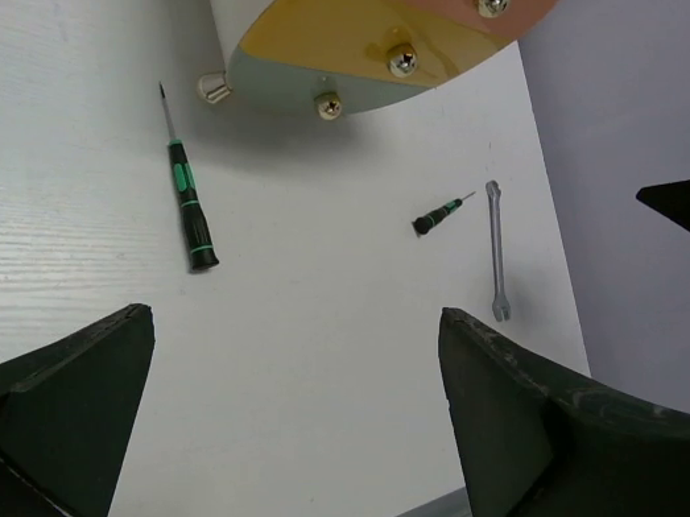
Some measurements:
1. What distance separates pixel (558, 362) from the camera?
roughly 73.0 cm
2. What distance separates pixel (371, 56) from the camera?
roughly 36.9 cm
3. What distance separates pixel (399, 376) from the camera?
roughly 50.0 cm
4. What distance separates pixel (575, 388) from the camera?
roughly 8.8 cm
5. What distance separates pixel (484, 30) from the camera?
roughly 38.2 cm
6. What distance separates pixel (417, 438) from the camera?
roughly 49.9 cm
